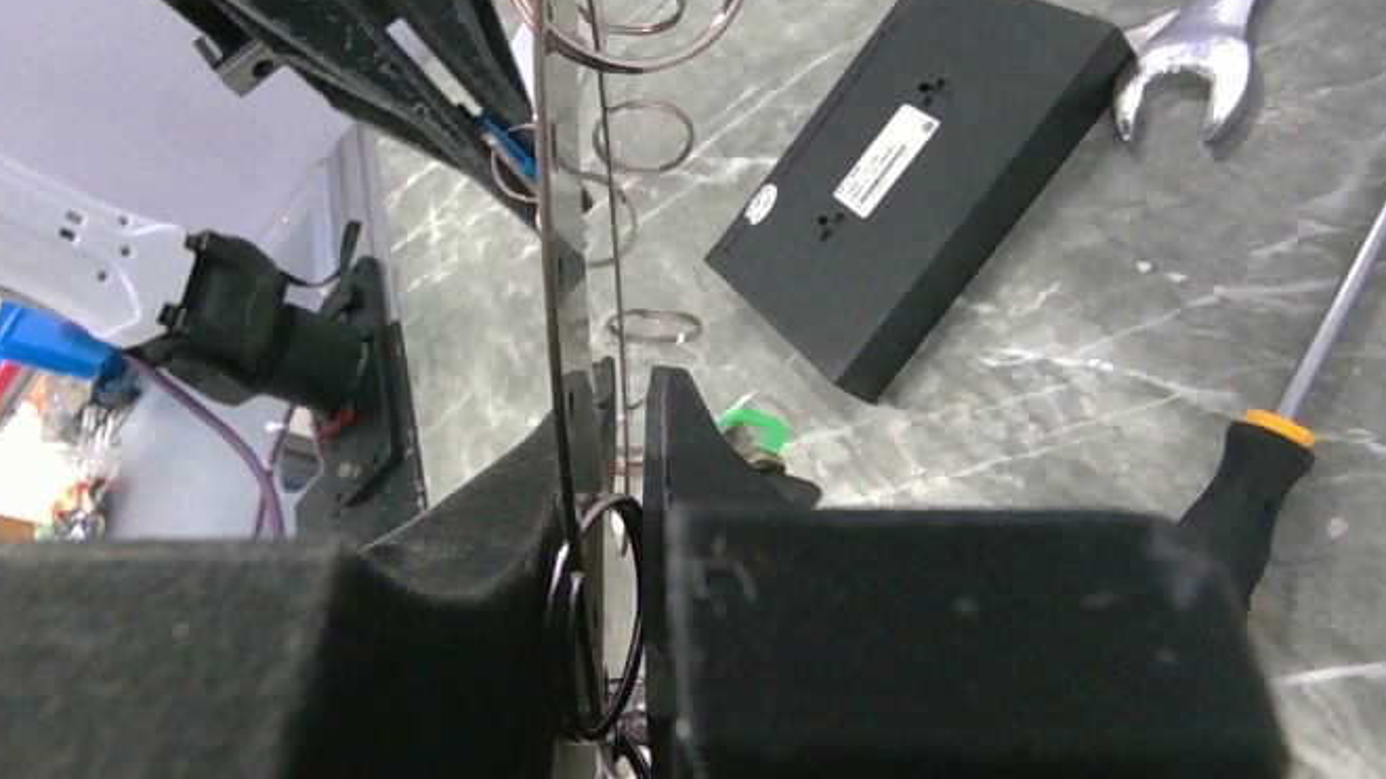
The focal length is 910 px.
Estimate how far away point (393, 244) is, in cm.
68.9
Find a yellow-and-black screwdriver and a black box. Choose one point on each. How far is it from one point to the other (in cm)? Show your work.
Yellow-and-black screwdriver: pixel (1269, 448), depth: about 23.7 cm
Black box: pixel (958, 112), depth: about 34.1 cm
Offset in the image plane: about 11.7 cm
Depth offset = 34.1 - 23.7 = 10.4 cm
Distance = sqrt(offset in the image plane^2 + depth offset^2) = sqrt(11.7^2 + 10.4^2) = 15.7 cm
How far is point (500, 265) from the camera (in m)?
0.569
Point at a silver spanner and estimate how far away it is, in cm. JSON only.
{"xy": [1200, 45], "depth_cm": 30.3}
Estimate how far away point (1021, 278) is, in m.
0.325
